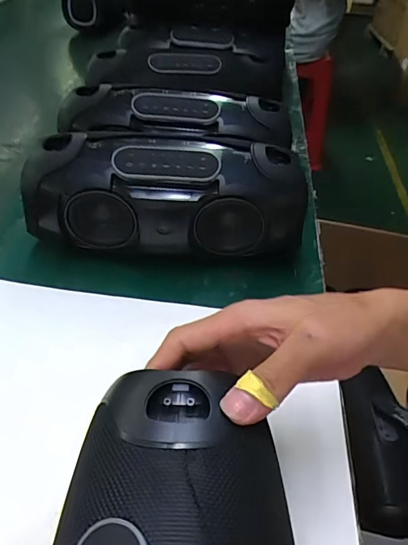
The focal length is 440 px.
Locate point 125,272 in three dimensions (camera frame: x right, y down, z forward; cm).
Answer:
(-8.5, 0.0, 47.3)

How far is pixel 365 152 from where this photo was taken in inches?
88.83

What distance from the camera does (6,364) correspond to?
437mm

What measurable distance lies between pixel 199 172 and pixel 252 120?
15.2cm

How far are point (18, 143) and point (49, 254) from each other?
33.9 cm

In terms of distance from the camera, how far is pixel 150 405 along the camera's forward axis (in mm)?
249

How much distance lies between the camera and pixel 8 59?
1362 mm

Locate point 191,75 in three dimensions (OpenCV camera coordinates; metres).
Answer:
(-0.018, -0.284, 0.632)

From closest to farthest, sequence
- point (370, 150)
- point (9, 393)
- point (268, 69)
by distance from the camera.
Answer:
point (9, 393) < point (268, 69) < point (370, 150)

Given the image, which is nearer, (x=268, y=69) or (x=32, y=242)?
(x=32, y=242)

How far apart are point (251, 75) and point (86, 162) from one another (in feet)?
1.151

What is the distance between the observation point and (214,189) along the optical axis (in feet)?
1.423

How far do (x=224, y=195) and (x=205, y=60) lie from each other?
32.1 centimetres

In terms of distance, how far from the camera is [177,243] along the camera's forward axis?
45.6 cm

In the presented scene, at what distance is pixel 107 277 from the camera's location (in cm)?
47.2

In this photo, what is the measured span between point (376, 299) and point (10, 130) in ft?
5.390

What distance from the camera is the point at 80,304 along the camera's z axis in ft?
1.506

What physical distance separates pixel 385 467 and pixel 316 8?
4.954ft

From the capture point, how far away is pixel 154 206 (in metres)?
0.434

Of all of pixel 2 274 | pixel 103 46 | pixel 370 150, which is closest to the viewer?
pixel 2 274

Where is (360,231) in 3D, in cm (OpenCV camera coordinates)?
(45.7, -12.0, 127.9)

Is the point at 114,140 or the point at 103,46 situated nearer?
the point at 114,140
